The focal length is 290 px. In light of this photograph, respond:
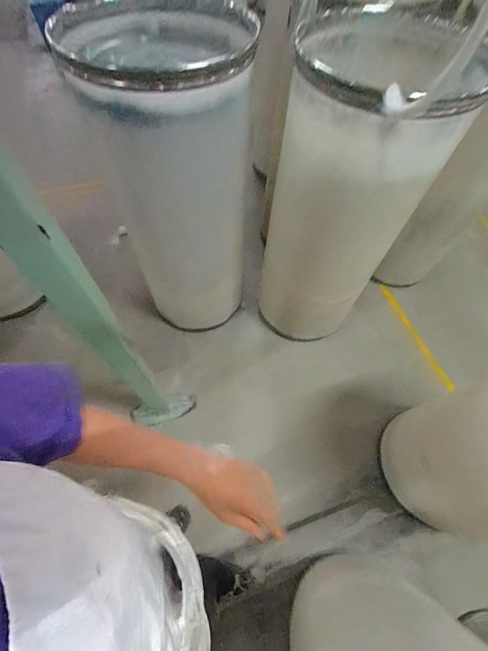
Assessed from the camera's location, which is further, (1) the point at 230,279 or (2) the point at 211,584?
(1) the point at 230,279

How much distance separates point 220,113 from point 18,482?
94.8cm

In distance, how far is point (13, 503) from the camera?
19.0 cm

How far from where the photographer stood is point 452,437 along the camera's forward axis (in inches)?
37.92

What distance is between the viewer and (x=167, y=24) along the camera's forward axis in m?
0.98

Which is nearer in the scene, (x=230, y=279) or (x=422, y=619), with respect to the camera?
(x=422, y=619)

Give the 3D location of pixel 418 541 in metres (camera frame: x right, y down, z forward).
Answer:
(0.709, 0.891, 1.113)

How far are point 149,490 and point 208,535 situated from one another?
0.990 ft

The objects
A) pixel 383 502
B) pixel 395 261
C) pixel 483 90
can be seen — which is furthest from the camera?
pixel 395 261

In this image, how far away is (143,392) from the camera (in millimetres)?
1057

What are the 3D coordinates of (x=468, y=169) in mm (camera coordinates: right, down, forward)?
(980, -664, 1376)

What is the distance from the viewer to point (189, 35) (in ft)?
3.31

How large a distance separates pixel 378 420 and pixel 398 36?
137.5 centimetres

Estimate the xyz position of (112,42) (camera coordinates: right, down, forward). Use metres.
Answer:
(-0.396, -0.827, 0.941)

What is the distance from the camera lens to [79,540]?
0.21 m

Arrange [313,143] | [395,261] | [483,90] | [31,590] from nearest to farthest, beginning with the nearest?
[31,590] < [483,90] < [313,143] < [395,261]

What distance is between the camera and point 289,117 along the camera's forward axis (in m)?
0.93

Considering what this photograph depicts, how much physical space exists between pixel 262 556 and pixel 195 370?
907 millimetres

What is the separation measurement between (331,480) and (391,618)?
55.5cm

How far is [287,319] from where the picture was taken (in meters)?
1.54

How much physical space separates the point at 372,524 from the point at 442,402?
1.930 ft

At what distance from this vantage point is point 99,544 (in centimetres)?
22.6

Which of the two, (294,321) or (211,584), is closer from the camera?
(211,584)
